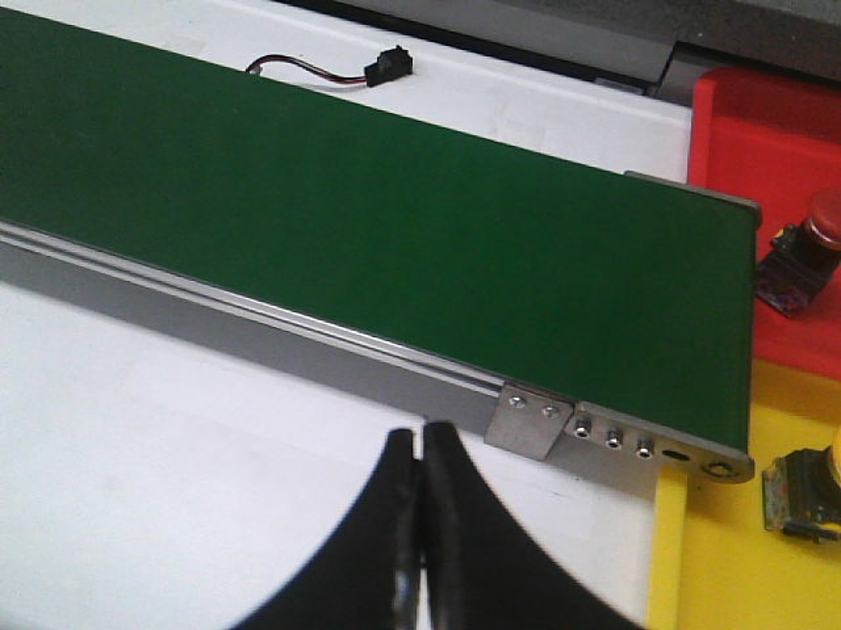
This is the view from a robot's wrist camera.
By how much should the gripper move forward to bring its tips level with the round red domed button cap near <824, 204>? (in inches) 10.1 in along the approach axis.
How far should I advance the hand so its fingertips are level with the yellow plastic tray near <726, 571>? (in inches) About 6.1 in along the axis.
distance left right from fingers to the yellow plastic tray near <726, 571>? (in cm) 14.7 cm right, approximately.
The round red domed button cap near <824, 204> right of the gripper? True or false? True.
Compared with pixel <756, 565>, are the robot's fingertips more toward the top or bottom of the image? The robot's fingertips are nearer the top of the image than pixel <756, 565>.
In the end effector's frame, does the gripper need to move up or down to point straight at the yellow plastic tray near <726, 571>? It's down.
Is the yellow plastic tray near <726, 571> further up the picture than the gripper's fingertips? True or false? False.
